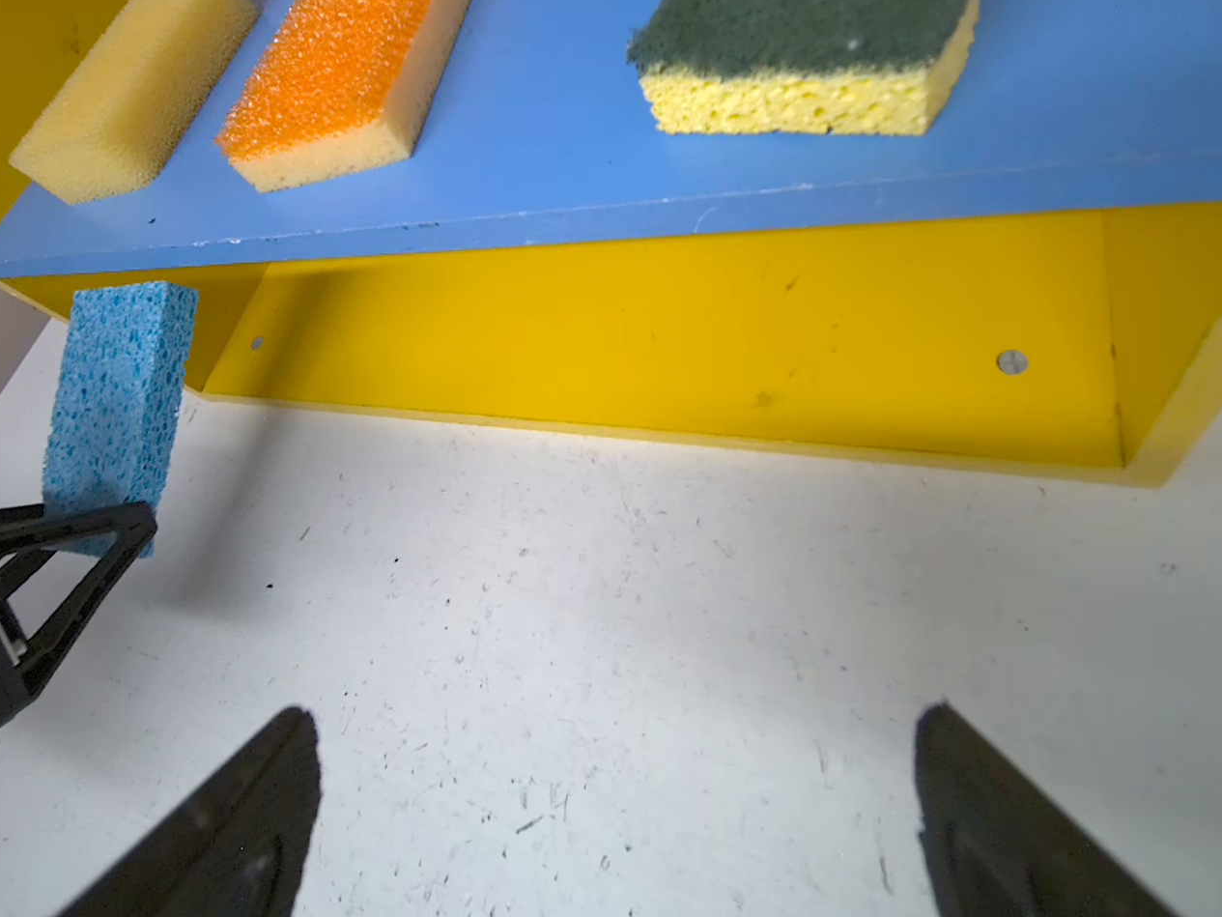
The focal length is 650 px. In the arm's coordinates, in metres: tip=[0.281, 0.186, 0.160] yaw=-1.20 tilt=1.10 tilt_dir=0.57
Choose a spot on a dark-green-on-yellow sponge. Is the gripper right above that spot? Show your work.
Dark-green-on-yellow sponge: pixel (809, 31)
Spot straight below the gripper: (790, 798)
Gap right in the image ≈ 0.048 m
Gap up in the image ≈ 0.115 m
Image right, in the arm's axes = (cos(yaw), sin(yaw)) = (cos(-1.20), sin(-1.20)) = (0.362, -0.932)
Image up, in the arm's axes = (-sin(yaw), cos(yaw)) = (0.932, 0.362)
Move = gap right × image right + gap up × image up = 0.048 × (0.362, -0.932) + 0.115 × (0.932, 0.362) = (0.125, -0.003) m
Target = tip + move = (0.281, 0.186) + (0.125, -0.003) = (0.406, 0.183) m
Length of the move = √(0.125² + (-0.003)²) = 0.125 m
Lined up (within 0.02 m)? 0.125 ≥ 0.02, so no
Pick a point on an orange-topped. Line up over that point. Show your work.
Orange-topped: pixel (326, 116)
Spot straight below the gripper: (790, 798)
Gap right in the image ≈ -0.093 m
Gap up in the image ≈ 0.164 m
Image right, in the arm's axes = (cos(yaw), sin(yaw)) = (cos(-1.20), sin(-1.20)) = (0.362, -0.932)
Image up, in the arm's axes = (-sin(yaw), cos(yaw)) = (0.932, 0.362)
Move = gap right × image right + gap up × image up = -0.093 × (0.362, -0.932) + 0.164 × (0.932, 0.362) = (0.119, 0.146) m
Target = tip + move = (0.281, 0.186) + (0.119, 0.146) = (0.400, 0.332) m
Length of the move = √(0.119² + 0.146²) = 0.188 m
Lined up before the move (within 0.02 m)? 0.188 ≥ 0.02, so no
